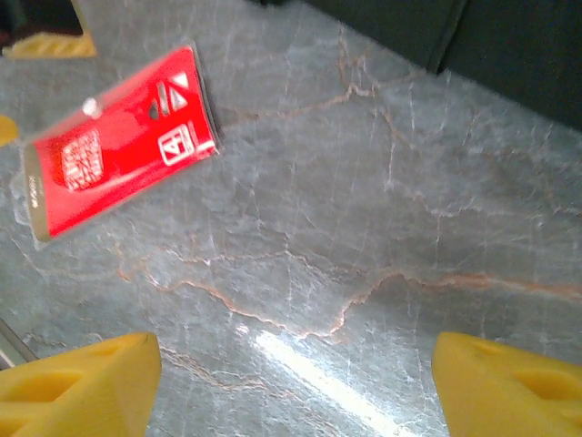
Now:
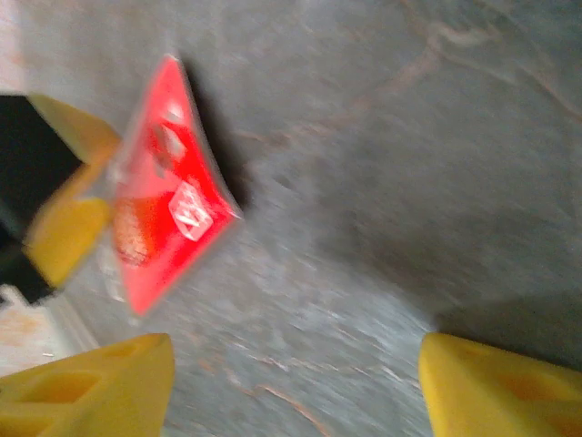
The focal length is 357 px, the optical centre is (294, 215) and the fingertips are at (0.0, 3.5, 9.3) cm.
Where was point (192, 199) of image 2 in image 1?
[186, 137]
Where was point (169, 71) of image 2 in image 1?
[183, 53]
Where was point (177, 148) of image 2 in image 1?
[178, 102]
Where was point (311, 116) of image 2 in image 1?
[277, 107]
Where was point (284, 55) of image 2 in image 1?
[270, 71]
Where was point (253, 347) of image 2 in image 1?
[184, 251]
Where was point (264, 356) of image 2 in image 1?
[193, 257]
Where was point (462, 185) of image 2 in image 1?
[348, 153]
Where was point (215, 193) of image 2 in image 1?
[209, 135]
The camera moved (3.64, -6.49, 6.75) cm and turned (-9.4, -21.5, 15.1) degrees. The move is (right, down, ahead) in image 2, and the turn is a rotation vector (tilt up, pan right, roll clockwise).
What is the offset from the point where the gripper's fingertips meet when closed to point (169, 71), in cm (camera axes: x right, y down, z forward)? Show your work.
Match in image 1: (183, 53)
Lens distortion: small
With the camera's turn undone = (183, 53) rotated by (9.4, 21.5, -15.1) degrees = (269, 9)
Disparity in x = 269 - 169 = 100 px
Pixels from centre = 269 - 294 = -25 px
Depth = (focal length * move right - pixels from centre * move ahead) / disparity = (357 * 3.64 - (-25) * 6.75) / 100 = (1299.48 - (-168.75)) / 100 = 1468.23 / 100 = 14.7 cm
Right of the camera = (x - centre x) * depth / focal length = (169 - 294) * 14.7 / 357 = -5.1 cm
Down from the camera = (y - centre y) * depth / focal length = (71 - 215) * 14.7 / 357 = -5.9 cm
From the fingertips = (right, down, depth) - fingertips = (-5.1, -5.9, 14.7) - (0.0, 3.5, 9.3) = (-5.1, -9.4, 5.4) cm
Between the fingers? no
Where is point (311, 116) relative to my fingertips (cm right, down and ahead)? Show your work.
Match in image 1: (277, 107)
Lens distortion: small
With the camera's turn undone = (277, 107) rotated by (9.4, 21.5, -15.1) degrees = (377, 24)
Disparity in y = 24 - 116 = -92 px
Pixels from centre = 24 - 215 = -191 px
Depth = (focal length * move down - pixels from centre * move ahead) / disparity = (357 * (-6.49) - (-191) * 6.75) / (-92) = (-2316.93 - (-1289.25)) / (-92) = -1027.68 / (-92) = 11.2 cm
Right of the camera = (x - centre x) * depth / focal length = (311 - 294) * 11.2 / 357 = 0.5 cm
Down from the camera = (y - centre y) * depth / focal length = (116 - 215) * 11.2 / 357 = -3.1 cm
From the fingertips = (right, down, depth) - fingertips = (0.5, -3.1, 11.2) - (0.0, 3.5, 9.3) = (0.5, -6.6, 1.9) cm
Between the fingers? no
